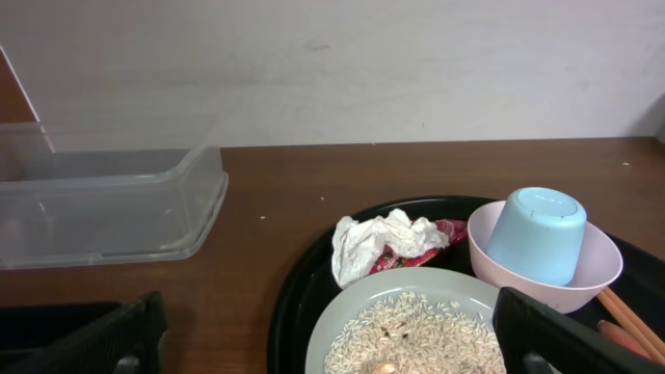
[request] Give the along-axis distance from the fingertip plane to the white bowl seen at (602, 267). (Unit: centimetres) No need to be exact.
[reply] ~15 centimetres.
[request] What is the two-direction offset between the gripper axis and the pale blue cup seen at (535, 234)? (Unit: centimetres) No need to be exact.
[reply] 16 centimetres right, 8 centimetres down.
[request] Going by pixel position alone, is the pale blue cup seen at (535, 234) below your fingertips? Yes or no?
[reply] No.
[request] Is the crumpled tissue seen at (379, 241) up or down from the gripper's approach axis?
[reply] Down.
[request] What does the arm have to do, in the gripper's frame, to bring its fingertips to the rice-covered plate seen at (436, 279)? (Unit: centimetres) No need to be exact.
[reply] 9 centimetres right, 14 centimetres down, 17 centimetres forward.
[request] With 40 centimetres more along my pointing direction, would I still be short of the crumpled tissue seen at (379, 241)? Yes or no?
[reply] No.
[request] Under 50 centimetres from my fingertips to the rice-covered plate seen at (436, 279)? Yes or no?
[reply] Yes.
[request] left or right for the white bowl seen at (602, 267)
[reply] Right.
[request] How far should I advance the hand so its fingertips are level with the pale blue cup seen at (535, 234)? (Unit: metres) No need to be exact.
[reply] ~0.16 metres.
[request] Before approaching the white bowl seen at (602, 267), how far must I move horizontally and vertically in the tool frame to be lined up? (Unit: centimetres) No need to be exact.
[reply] 23 centimetres right, 11 centimetres down.
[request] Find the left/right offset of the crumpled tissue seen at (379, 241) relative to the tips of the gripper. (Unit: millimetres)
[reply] 47 millimetres right.
